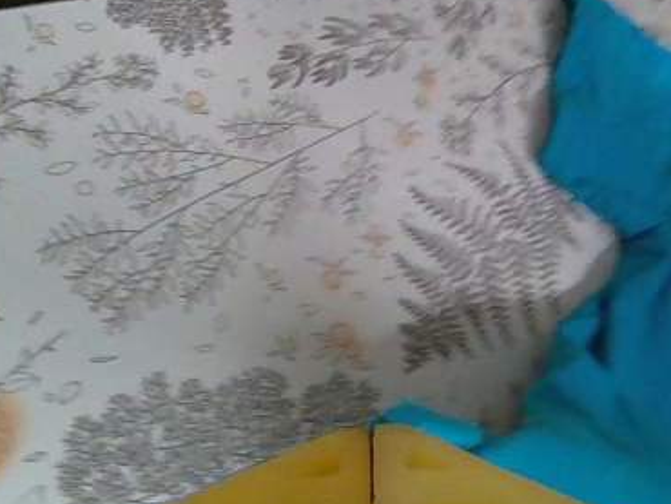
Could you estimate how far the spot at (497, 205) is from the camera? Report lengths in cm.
36.8 cm
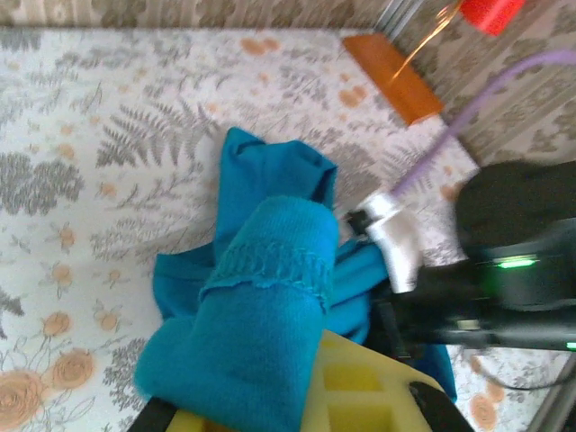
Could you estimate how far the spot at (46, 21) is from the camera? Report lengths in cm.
42.1 cm
